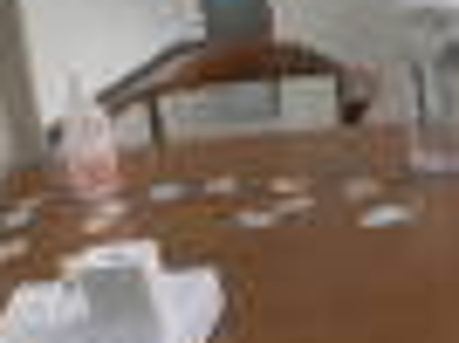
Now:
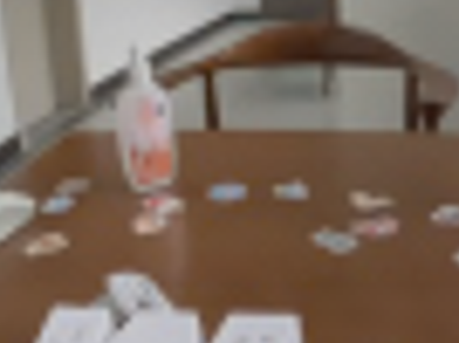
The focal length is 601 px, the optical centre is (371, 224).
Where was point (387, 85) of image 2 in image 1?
[320, 93]
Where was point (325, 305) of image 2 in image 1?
[248, 268]
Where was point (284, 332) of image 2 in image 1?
[203, 280]
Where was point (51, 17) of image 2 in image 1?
[1, 63]
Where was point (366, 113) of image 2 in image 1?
[309, 124]
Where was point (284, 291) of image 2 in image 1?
[212, 262]
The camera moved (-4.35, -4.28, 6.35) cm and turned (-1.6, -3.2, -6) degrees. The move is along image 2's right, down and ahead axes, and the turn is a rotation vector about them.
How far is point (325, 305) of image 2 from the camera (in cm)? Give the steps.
Same point in image 1: (248, 268)
Lens distortion: small
Without the rotation = (248, 268) rotated by (1.6, 3.2, 6) degrees = (280, 240)
Disparity in y = 240 - 305 = -65 px
Pixels from centre = 240 - 224 = 16 px
Depth = (focal length * move down - pixels from centre * move ahead) / disparity = (601 * (-4.28) - 16 * 6.35) / (-65) = (-2572.28 - 101.6) / (-65) = -2673.88 / (-65) = 41.1 cm
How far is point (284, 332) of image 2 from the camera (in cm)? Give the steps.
Same point in image 1: (203, 280)
Lens distortion: small
Without the rotation = (203, 280) rotated by (1.6, 3.2, 6) degrees = (235, 247)
Disparity in y = 247 - 332 = -85 px
Pixels from centre = 247 - 224 = 23 px
Depth = (focal length * move down - pixels from centre * move ahead) / disparity = (601 * (-4.28) - 23 * 6.35) / (-85) = (-2572.28 - 146.05) / (-85) = -2718.33 / (-85) = 32.0 cm
